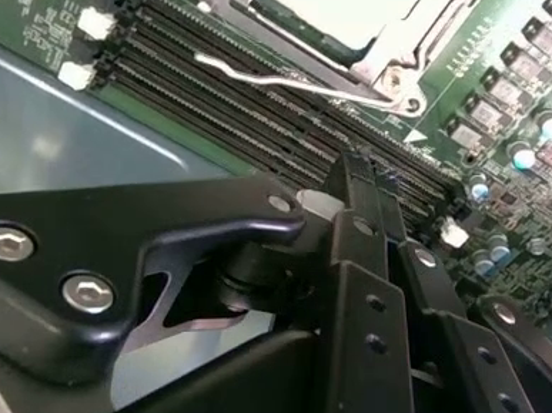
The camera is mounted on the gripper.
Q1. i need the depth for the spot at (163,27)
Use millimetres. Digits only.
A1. 200

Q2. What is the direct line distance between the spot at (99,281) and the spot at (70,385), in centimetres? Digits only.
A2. 1.4

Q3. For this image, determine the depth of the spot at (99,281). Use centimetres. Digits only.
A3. 7.6

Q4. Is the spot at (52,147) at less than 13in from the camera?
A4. Yes.

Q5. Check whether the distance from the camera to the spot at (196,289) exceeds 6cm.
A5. Yes.

